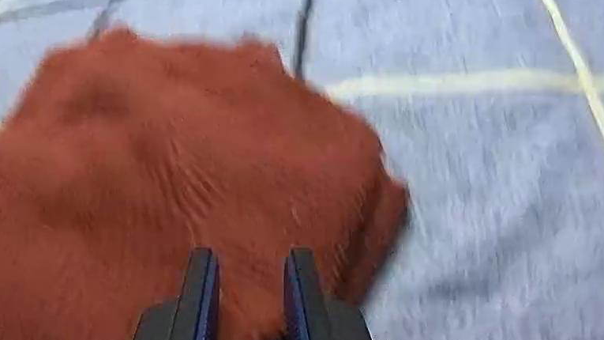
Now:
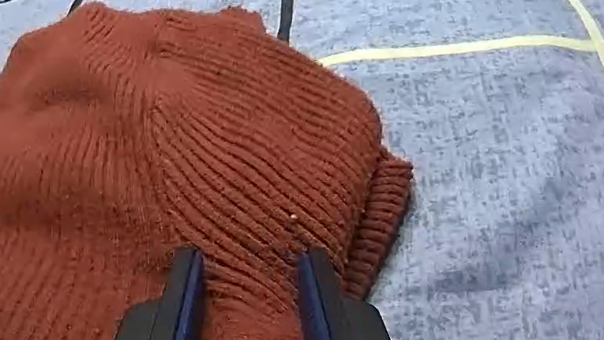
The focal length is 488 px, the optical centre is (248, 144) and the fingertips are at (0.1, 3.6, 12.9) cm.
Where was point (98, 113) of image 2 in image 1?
[122, 127]
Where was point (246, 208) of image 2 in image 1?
[259, 220]
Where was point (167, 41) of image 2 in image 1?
[188, 64]
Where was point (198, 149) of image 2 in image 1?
[216, 165]
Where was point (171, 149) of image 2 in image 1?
[191, 164]
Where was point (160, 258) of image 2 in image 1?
[181, 262]
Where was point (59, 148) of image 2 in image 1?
[86, 157]
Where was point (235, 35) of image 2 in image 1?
[250, 63]
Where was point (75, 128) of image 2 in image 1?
[100, 139]
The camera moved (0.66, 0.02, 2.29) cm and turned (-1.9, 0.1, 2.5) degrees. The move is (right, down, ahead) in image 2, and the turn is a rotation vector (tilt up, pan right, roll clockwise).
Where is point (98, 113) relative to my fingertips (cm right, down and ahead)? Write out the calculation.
Match in image 1: (122, 127)
Lens distortion: too large to triangulate
Estimated depth ≈ 17.9 cm
Right of the camera ≈ -5.7 cm
Down from the camera ≈ -1.2 cm
From the fingertips = (right, down, depth) - fingertips = (-5.7, -1.2, 17.9) - (0.1, 3.6, 12.9) = (-5.8, -4.8, 5.0) cm
Would the fingertips close on that exact spot? no
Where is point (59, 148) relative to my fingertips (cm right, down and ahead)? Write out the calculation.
Match in image 1: (86, 157)
Lens distortion: too large to triangulate
Estimated depth ≈ 16.8 cm
Right of the camera ≈ -6.9 cm
Down from the camera ≈ 0.1 cm
From the fingertips = (right, down, depth) - fingertips = (-6.9, 0.1, 16.8) - (0.1, 3.6, 12.9) = (-7.0, -3.5, 3.9) cm
Would the fingertips close on that exact spot? no
